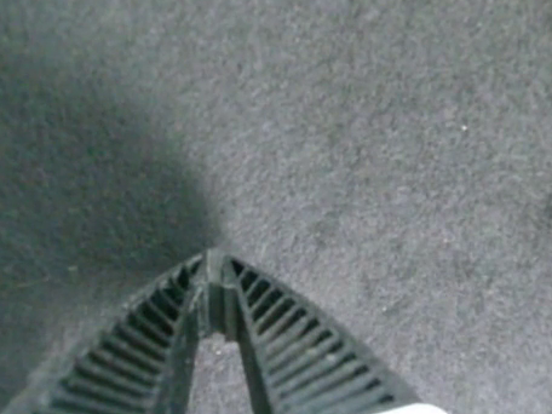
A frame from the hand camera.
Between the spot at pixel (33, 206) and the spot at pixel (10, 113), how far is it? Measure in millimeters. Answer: 25 mm.
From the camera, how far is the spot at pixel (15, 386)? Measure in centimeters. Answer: 13.5 cm.
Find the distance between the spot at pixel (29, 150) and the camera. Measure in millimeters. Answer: 144 mm.
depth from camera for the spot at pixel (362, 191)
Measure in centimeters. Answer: 15.8 cm.
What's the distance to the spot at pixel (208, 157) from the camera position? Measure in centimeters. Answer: 15.1 cm.
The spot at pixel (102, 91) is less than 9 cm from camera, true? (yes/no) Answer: No.
